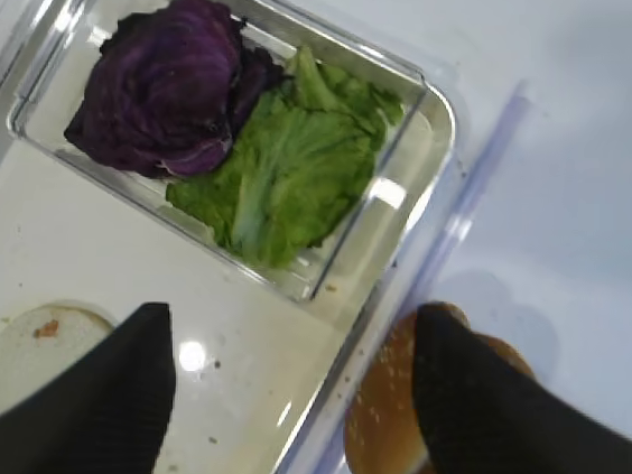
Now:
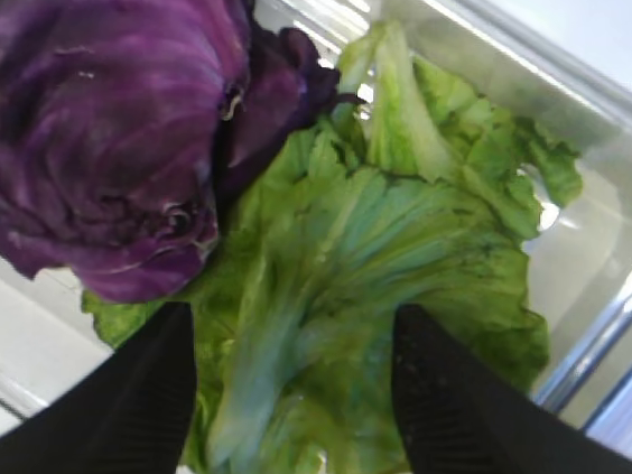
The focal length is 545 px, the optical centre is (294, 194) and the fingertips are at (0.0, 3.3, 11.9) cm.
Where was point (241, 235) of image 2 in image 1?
[242, 143]
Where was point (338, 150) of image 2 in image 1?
[284, 101]
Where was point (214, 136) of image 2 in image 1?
[227, 94]
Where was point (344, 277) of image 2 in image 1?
[291, 156]
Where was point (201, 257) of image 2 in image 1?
[224, 149]
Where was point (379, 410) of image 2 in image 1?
[310, 212]
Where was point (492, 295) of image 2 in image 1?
[356, 158]
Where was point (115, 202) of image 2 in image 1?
[186, 125]
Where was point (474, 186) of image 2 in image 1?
[346, 111]
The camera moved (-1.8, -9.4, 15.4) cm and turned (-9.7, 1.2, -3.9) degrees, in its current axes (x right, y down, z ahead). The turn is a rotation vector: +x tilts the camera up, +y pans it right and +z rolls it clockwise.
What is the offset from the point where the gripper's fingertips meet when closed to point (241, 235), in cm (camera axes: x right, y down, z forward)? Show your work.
Match in image 1: (242, 143)
Lens distortion: small
With the camera's turn undone = (242, 143) rotated by (9.7, -1.2, 3.9) degrees = (236, 43)
Disparity in y = 43 - 235 = -192 px
Pixels from centre = 43 - 194 = -151 px
Depth = (focal length · move down - pixels from centre · move ahead) / disparity = (545 · (-9.4) - (-151) · 15.4) / (-192) = (-5123 - (-2325.4)) / (-192) = -2797.6 / (-192) = 14.6 cm
Right of the camera = (x - centre x) · depth / focal length = (241 - 294) · 14.6 / 545 = -1.4 cm
Down from the camera = (y - centre y) · depth / focal length = (235 - 194) · 14.6 / 545 = 1.1 cm
Offset = (right, down, depth) - fingertips = (-1.4, 1.1, 14.6) - (0.0, 3.3, 11.9) = (-1.4, -2.2, 2.7) cm
If I closed now, would that point be between the fingertips? no
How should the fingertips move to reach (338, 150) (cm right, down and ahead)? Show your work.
Match in image 1: (284, 101)
Lens distortion: small
With the camera's turn undone = (284, 101) rotated by (9.7, -1.2, 3.9) degrees = (282, 1)
Disparity in y = 1 - 150 = -149 px
Pixels from centre = 1 - 194 = -193 px
Depth = (focal length · move down - pixels from centre · move ahead) / disparity = (545 · (-9.4) - (-193) · 15.4) / (-149) = (-5123 - (-2972.2)) / (-149) = -2150.8 / (-149) = 14.4 cm
Right of the camera = (x - centre x) · depth / focal length = (338 - 294) · 14.4 / 545 = 1.2 cm
Down from the camera = (y - centre y) · depth / focal length = (150 - 194) · 14.4 / 545 = -1.2 cm
Offset = (right, down, depth) - fingertips = (1.2, -1.2, 14.4) - (0.0, 3.3, 11.9) = (1.2, -4.5, 2.5) cm
If I closed now, would that point be between the fingertips? no
